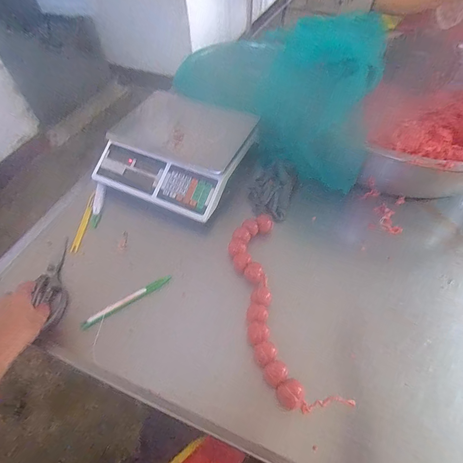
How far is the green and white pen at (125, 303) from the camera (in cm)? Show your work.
Edge pixels: (82, 326), (171, 276)
Actual size parallel to the image plane ≈ 19.5 cm
Apparent size = √((171 - 82)² + (326 - 276)²) = 102 px
Focal length ≈ 280 px
Distance = focal length · actual size / apparent size = 280 · 19.5 / 102 = 53.5 cm
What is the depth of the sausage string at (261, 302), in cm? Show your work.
Edge pixels: (236, 228), (316, 406)
Actual size parallel to the image plane ≈ 36.1 cm
Apparent size = √((316 - 236)² + (406 - 228)²) = 195 px
Distance = focal length · actual size / apparent size = 280 · 36.1 / 195 = 51.8 cm
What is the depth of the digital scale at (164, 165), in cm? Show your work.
Edge pixels: (105, 134), (234, 171)
Actual size parallel to the image plane ≈ 33.5 cm
Apparent size = √((234 - 105)² + (171 - 134)²) = 134 px
Distance = focal length · actual size / apparent size = 280 · 33.5 / 134 = 70.0 cm
